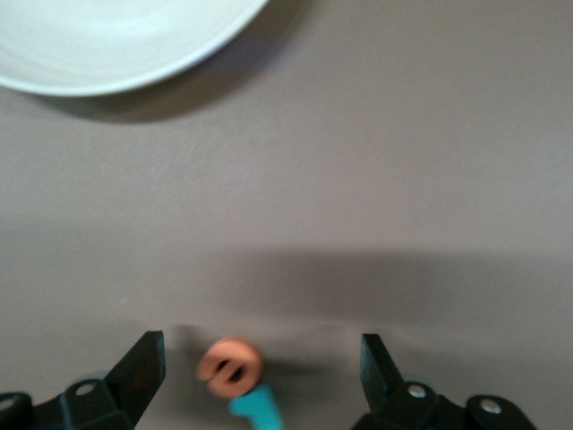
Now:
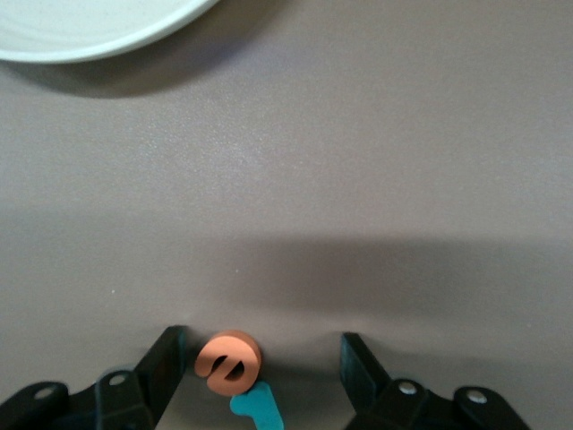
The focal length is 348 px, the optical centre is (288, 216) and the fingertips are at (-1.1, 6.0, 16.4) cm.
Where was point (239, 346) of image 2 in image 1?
[241, 352]
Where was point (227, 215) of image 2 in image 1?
[230, 230]
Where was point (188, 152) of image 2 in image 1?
[195, 174]
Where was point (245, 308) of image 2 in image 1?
[247, 316]
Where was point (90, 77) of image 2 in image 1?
[108, 105]
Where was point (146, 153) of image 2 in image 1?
[156, 175]
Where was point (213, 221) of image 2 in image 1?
[217, 236]
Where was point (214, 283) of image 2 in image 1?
[217, 293]
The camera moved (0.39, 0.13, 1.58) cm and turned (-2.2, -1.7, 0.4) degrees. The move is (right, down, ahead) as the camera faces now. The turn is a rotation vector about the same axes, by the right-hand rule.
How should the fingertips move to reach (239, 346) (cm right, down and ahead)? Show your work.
In image 1: (241, 352)
Lens distortion: small
Corrected for the turn = (241, 352) rotated by (2.2, 1.7, -0.4) degrees = (253, 337)
Disparity in x = 253 - 239 = 14 px
Pixels from centre = 253 - 288 = -35 px
Depth = (focal length × move right - pixels from centre × move ahead) / disparity = (348 × 0.39 - (-35) × 1.58) / 14 = (135.72 - (-55.3)) / 14 = 191.02 / 14 = 13.6 cm
Right of the camera = (x - centre x) × depth / focal length = (239 - 288) × 13.6 / 348 = -1.9 cm
Down from the camera = (y - centre y) × depth / focal length = (346 - 216) × 13.6 / 348 = 5.1 cm
Offset = (right, down, depth) - fingertips = (-1.9, 5.1, 13.6) - (-1.1, 6.0, 16.4) = (-0.8, -0.9, -2.8) cm
Would the fingertips close on that exact spot? maybe
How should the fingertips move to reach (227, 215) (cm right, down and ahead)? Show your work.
In image 1: (230, 230)
Lens distortion: small
Corrected for the turn = (230, 230) rotated by (2.2, 1.7, -0.4) degrees = (241, 217)
Disparity in x = 241 - 227 = 14 px
Pixels from centre = 241 - 288 = -47 px
Depth = (focal length × move right - pixels from centre × move ahead) / disparity = (348 × 0.39 - (-47) × 1.58) / 14 = (135.72 - (-74.26)) / 14 = 209.98 / 14 = 15.0 cm
Right of the camera = (x - centre x) × depth / focal length = (227 - 288) × 15.0 / 348 = -2.6 cm
Down from the camera = (y - centre y) × depth / focal length = (215 - 216) × 15.0 / 348 = 0.0 cm
Offset = (right, down, depth) - fingertips = (-2.6, 0.0, 15.0) - (-1.1, 6.0, 16.4) = (-1.5, -6.0, -1.4) cm
Would the fingertips close on that exact spot? no
